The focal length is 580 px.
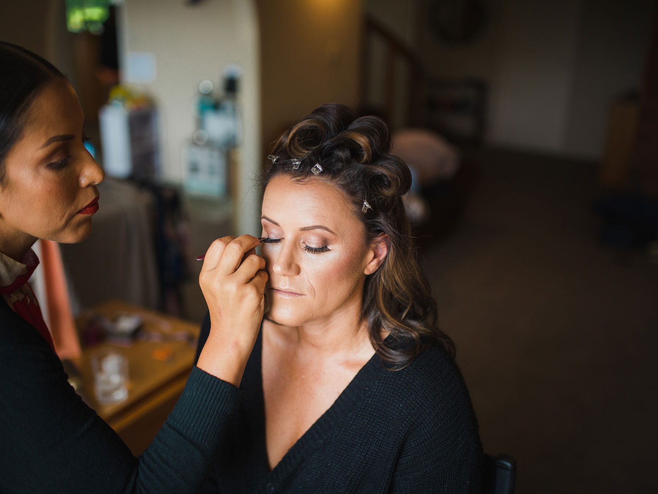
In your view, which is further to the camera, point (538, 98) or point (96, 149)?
point (538, 98)

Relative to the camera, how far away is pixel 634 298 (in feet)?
13.0

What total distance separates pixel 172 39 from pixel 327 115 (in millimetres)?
5330

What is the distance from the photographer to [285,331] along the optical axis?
4.22ft

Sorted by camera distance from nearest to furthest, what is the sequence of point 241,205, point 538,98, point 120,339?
point 120,339 → point 241,205 → point 538,98

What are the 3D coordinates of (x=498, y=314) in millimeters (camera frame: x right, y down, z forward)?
(1076, 429, 3711)

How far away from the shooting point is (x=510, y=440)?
8.30ft

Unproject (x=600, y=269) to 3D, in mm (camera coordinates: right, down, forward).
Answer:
(2076, 170, 4476)

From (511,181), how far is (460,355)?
458cm

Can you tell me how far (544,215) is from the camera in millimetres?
5825

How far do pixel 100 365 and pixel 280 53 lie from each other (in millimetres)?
3225

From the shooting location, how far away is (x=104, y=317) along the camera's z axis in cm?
208

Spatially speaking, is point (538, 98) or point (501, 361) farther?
point (538, 98)

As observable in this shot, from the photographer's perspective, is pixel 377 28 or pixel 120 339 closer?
pixel 120 339

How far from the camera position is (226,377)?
2.61 ft

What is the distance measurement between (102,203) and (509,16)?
7.94m

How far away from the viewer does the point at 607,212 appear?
4.94m

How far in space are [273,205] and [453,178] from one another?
498 cm

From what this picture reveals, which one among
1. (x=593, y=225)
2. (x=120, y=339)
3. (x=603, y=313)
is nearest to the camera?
(x=120, y=339)

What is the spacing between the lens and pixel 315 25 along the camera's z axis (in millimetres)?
4768

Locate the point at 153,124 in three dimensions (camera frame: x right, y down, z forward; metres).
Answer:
(-1.90, -1.32, 6.25)

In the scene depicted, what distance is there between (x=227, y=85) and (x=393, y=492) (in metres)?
5.13

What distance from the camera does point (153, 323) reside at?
2.09 meters
